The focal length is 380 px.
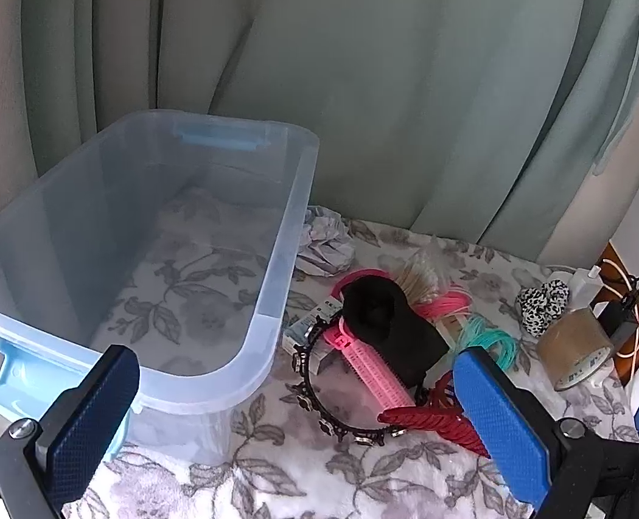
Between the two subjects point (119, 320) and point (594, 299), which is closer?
point (119, 320)

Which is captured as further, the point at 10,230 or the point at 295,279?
the point at 295,279

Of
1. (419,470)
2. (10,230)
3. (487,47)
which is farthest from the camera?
(487,47)

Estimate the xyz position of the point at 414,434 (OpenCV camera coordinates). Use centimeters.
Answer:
(8.6, 15.6, 30.0)

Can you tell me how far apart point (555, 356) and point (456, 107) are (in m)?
0.303

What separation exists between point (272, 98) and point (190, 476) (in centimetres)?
39.3

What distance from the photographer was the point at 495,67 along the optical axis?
33.7 cm

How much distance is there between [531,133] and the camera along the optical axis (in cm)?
37.8

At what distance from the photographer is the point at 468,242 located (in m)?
0.522

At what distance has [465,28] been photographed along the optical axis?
326mm

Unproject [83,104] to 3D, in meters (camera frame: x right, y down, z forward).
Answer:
(-0.246, -0.161, 0.310)

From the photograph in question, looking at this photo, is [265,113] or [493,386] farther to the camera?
[265,113]

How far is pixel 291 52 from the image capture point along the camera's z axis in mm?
360

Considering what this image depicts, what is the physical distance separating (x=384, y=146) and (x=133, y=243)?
1.040 ft

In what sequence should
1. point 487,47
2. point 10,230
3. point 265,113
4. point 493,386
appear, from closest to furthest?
point 493,386 < point 10,230 < point 487,47 < point 265,113

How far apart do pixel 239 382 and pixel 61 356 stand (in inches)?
3.42

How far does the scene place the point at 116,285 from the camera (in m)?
0.360

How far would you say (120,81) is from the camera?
1.149 feet

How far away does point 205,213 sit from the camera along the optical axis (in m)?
0.421

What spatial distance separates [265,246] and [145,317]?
0.534 ft

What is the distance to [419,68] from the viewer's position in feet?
1.204

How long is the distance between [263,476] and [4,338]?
0.684 feet

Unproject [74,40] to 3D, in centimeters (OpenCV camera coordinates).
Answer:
(-23.0, -20.7, 25.2)
